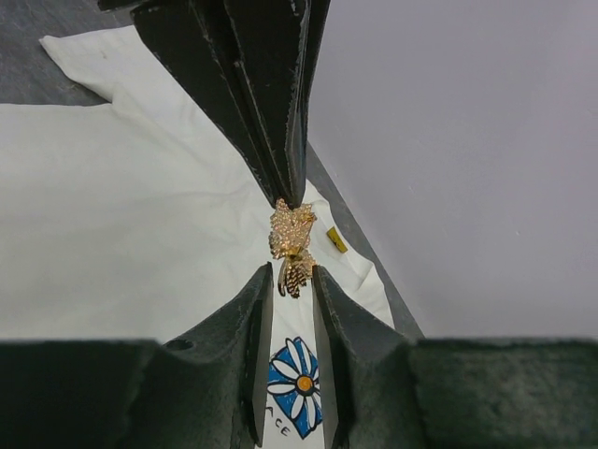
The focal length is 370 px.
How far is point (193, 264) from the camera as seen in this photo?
1.115 ft

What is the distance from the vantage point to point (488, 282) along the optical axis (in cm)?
55.2

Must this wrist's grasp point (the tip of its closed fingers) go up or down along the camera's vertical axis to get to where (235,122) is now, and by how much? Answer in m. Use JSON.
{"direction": "up", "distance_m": 0.055}

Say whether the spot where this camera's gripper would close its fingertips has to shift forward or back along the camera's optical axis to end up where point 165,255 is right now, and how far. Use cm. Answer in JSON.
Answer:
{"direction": "forward", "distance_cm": 17.4}

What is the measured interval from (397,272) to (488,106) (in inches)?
11.48

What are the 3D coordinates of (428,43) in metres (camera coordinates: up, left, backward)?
(0.280, -0.202, -0.558)

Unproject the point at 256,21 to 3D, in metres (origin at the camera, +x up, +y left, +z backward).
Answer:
(0.054, 0.011, -0.096)

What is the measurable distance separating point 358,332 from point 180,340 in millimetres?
39

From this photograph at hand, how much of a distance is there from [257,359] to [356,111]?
590mm

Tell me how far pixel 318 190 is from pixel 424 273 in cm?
22.4

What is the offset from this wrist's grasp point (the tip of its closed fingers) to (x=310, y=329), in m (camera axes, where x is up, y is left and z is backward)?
(-0.094, -0.017, -0.251)

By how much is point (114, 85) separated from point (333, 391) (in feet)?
1.244

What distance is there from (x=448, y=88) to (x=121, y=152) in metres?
0.466

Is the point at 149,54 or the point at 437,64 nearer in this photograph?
the point at 149,54

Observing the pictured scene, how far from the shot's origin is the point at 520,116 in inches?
19.83

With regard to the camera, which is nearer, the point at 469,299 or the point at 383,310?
the point at 383,310

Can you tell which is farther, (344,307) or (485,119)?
(485,119)

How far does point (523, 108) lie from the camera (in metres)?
0.501

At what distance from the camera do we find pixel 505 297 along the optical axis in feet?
1.774

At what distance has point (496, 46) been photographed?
0.510 meters

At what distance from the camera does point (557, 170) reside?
489 millimetres

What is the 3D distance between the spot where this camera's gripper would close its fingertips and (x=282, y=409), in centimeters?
22.7

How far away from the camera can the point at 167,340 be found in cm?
28.5

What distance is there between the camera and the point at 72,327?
9.58 inches

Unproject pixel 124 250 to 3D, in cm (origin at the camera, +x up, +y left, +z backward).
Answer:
(-2.0, 14.2, -29.9)

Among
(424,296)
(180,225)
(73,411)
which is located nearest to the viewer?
(73,411)

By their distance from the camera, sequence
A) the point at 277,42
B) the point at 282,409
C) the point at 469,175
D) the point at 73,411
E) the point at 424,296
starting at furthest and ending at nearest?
the point at 424,296 → the point at 469,175 → the point at 282,409 → the point at 277,42 → the point at 73,411
